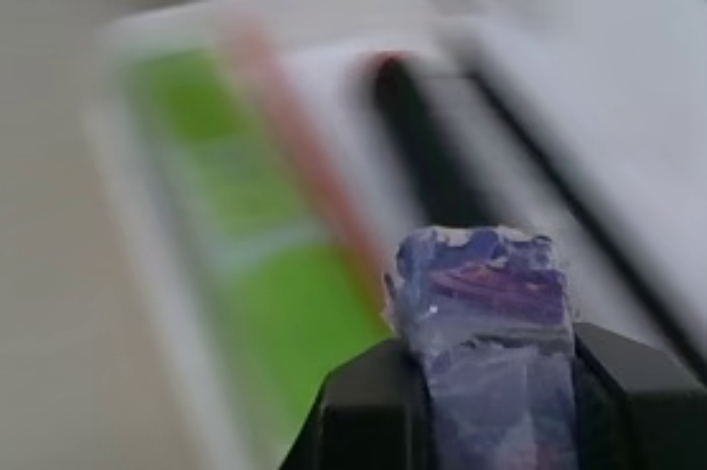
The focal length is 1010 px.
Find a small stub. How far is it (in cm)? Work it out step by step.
Location: (484, 344)
Opposite edges: (418, 362), (573, 354)
Size in the image = √((573 - 418)² + (362 - 354)²) = 155 px
Physical size ≈ 1.3 cm
Depth = focal length · physical size / size in the image = 1010 · 1.3 / 155 = 8.5 cm
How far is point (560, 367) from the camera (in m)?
0.08
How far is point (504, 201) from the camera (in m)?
0.23
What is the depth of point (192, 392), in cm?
20.4
